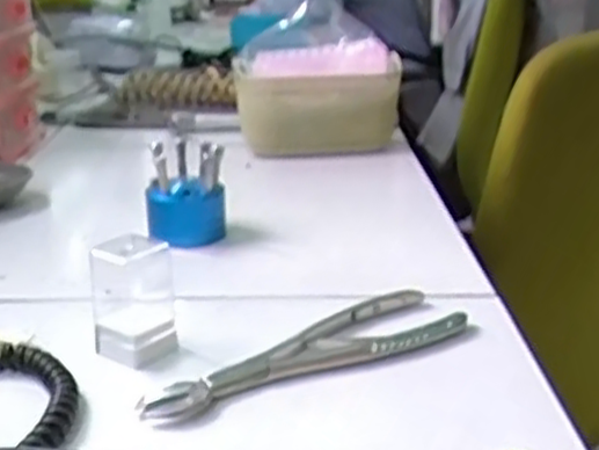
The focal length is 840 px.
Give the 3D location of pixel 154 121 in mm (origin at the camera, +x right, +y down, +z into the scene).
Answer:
(-172, -123, 995)

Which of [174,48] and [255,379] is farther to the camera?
[174,48]

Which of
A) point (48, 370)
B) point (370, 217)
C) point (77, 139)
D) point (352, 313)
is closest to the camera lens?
point (48, 370)

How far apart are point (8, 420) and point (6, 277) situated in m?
0.173

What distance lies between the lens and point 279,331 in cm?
55.8

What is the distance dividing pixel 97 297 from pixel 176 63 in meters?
1.027

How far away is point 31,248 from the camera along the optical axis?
597 mm

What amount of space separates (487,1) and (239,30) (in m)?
0.564

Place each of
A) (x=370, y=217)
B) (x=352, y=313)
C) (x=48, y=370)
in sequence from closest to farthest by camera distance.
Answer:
(x=48, y=370), (x=352, y=313), (x=370, y=217)

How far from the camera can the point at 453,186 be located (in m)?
1.899

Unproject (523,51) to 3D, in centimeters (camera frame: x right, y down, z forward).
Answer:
(53.5, -41.4, 202.5)

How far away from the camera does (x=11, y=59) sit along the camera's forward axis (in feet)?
2.791

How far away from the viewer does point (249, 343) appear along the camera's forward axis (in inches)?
22.29

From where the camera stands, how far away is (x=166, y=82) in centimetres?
113.2

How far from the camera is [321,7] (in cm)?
96.6

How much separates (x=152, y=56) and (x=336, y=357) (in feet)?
3.664

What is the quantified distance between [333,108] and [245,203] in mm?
139

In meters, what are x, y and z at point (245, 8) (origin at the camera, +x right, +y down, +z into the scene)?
(-0.148, -0.587, 2.280)

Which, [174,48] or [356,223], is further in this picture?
[174,48]

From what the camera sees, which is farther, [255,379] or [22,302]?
[22,302]

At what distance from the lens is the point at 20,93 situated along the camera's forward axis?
87.2 centimetres

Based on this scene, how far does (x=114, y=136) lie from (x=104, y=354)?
0.601 meters

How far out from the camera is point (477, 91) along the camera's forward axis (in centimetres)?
162.5
